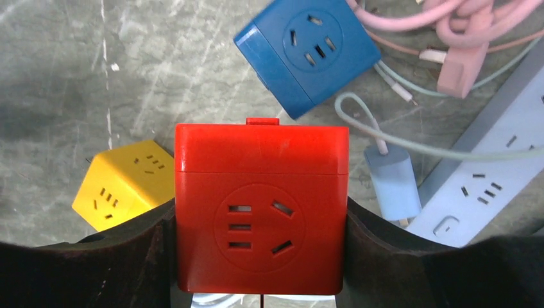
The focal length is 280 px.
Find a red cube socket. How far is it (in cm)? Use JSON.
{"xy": [261, 170], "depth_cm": 9.0}
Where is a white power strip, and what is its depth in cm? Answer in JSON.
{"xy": [469, 188], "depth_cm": 18.9}
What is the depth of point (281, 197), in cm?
9.1
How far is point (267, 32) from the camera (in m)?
0.15
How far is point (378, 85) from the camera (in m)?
0.20
